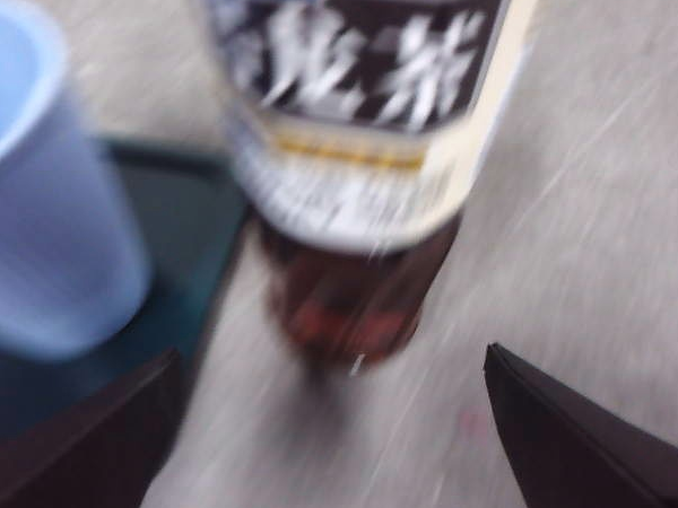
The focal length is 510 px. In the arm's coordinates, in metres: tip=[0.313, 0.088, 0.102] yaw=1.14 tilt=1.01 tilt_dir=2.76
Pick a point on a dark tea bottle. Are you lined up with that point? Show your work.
Dark tea bottle: at (358, 164)
Where the gripper would land, going straight down: (349, 447)
Gap right in the picture ≈ 0.007 m
Gap up in the picture ≈ 0.015 m
Picture right, in the arm's axes = (cos(yaw), sin(yaw)) = (cos(1.14), sin(1.14)) = (0.418, 0.909)
Picture up, in the arm's axes = (-sin(yaw), cos(yaw)) = (-0.909, 0.418)
Move = gap right * picture right + gap up * picture up = 0.007 * (0.418, 0.909) + 0.015 * (-0.909, 0.418) = (-0.011, 0.013) m
New position = tip + move = (0.313, 0.088) + (-0.011, 0.013) = (0.302, 0.101) m
Distance to move = sqrt((-0.011)^2 + 0.013^2) = 0.017 m
Lined up (within 0.02 m)? 0.017 < 0.02, so yes
